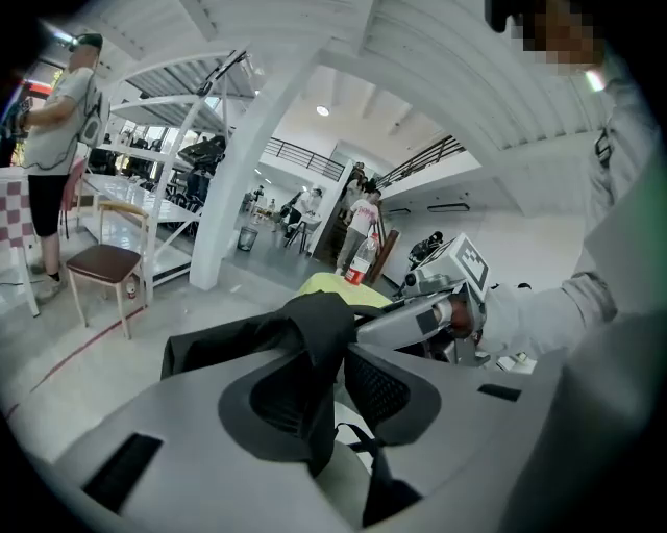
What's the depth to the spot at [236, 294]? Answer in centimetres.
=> ~144.6 centimetres
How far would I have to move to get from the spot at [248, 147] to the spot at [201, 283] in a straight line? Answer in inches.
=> ~48.7 inches
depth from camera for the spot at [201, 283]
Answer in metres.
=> ~1.204 metres
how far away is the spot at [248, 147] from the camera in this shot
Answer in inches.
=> ~37.1 inches
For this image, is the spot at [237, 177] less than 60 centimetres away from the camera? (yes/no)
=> no
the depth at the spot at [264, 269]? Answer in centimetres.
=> ~165.8 centimetres
